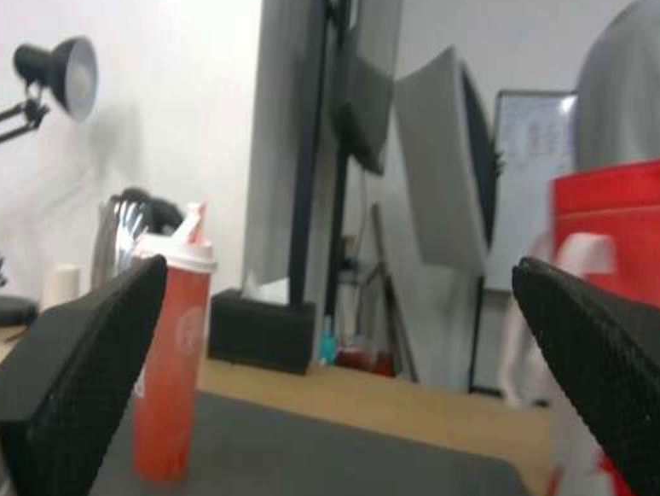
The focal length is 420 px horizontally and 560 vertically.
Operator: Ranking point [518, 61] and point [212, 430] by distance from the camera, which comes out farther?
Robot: point [518, 61]
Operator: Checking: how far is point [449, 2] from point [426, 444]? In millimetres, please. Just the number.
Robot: 2841
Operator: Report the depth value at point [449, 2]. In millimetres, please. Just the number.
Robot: 2933
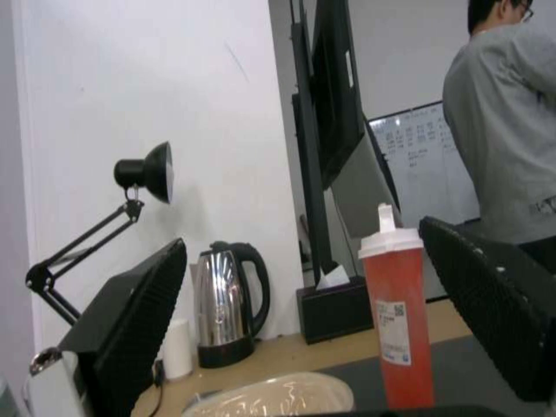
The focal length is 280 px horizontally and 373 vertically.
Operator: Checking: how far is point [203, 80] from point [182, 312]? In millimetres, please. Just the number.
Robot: 559
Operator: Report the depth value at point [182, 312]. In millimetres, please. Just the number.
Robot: 882
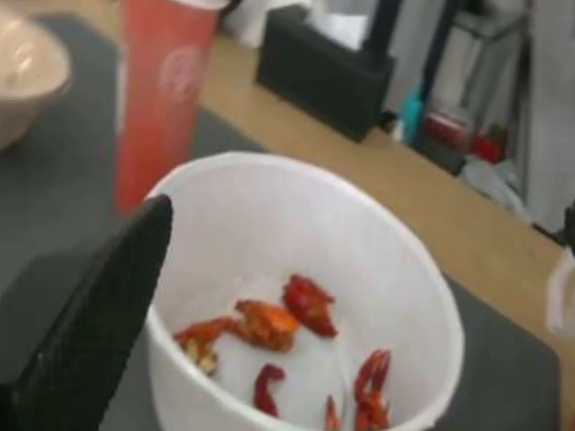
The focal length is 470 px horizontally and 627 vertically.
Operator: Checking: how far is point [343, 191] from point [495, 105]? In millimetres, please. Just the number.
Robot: 2847
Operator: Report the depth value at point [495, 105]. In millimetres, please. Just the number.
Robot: 2917
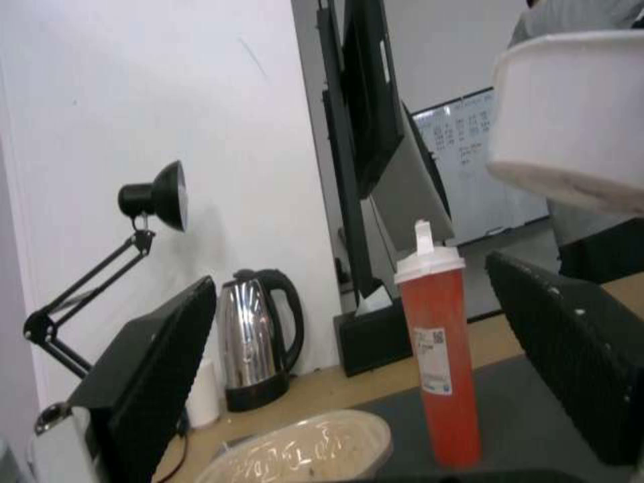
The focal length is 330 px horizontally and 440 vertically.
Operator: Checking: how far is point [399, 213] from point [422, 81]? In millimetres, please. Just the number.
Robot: 1425
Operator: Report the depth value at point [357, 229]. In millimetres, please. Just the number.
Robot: 1025
